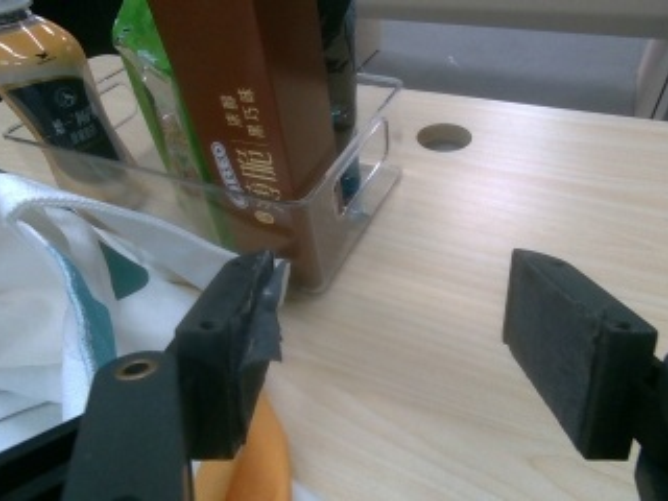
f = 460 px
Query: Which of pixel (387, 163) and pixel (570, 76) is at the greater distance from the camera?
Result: pixel (570, 76)
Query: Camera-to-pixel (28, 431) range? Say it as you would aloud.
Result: twenty-five centimetres
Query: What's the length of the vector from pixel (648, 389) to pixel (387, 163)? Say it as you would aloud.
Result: thirty centimetres
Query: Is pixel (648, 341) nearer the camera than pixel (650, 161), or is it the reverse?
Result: pixel (648, 341)
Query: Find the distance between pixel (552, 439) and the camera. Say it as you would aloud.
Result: twenty-one centimetres
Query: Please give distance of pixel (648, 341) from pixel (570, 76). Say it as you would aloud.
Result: two hundred nine centimetres
